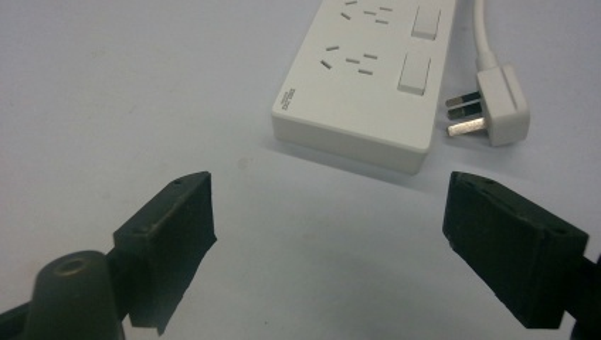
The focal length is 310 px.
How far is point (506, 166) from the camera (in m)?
0.170
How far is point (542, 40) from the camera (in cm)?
21.2
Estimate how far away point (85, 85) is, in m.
0.218
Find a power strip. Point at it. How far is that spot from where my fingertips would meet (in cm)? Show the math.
Where the fingertips would meet: pixel (324, 187), depth ≈ 11.2 cm
Power strip: pixel (356, 106), depth ≈ 16.5 cm
Ahead = object depth - fingertip depth = 16.5 - 11.2 = 5.3 cm
Right of the fingertips ≈ 2.1 cm
Down from the fingertips ≈ -4.0 cm
Distance = √(ahead² + right² + down²) = √(5.3² + 2.1² + (-4.0)²) = 7.0 cm
